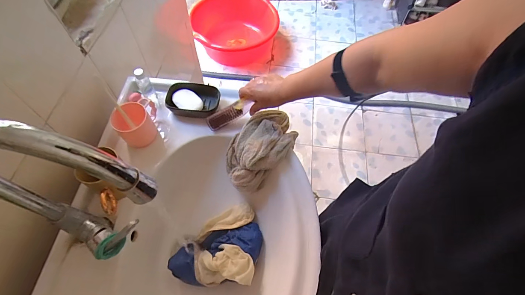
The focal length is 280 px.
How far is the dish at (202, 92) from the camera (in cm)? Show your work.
Edge pixels: (165, 97), (219, 103)
Actual size: about 13.8 cm
Apparent size = sqrt((219 - 165)^2 + (103 - 97)^2) = 54 px
Distance from the camera = focal length * actual size / apparent size = 280 * 13.8 / 54 = 71.6 cm
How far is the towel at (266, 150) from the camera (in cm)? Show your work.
Edge pixels: (286, 114), (231, 182)
Actual size: about 20.9 cm
Apparent size = sqrt((286 - 231)^2 + (182 - 114)^2) = 87 px
Distance from the camera = focal length * actual size / apparent size = 280 * 20.9 / 87 = 67.3 cm
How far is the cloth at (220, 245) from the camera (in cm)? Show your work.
Edge pixels: (171, 255), (259, 255)
Actual size: about 19.7 cm
Apparent size = 259 - 171 = 88 px
Distance from the camera = focal length * actual size / apparent size = 280 * 19.7 / 88 = 62.7 cm
